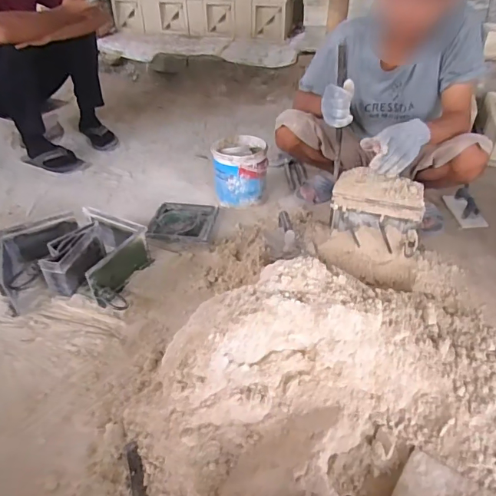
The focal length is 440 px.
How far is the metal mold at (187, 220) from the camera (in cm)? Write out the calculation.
Opposite edges: (150, 220), (213, 225)
True size ≈ 19.1 cm
Apparent size = √((213 − 150)² + (225 − 220)²) = 63 px
Distance = focal length × true size / apparent size = 440 × 19.1 / 63 = 133.4 cm
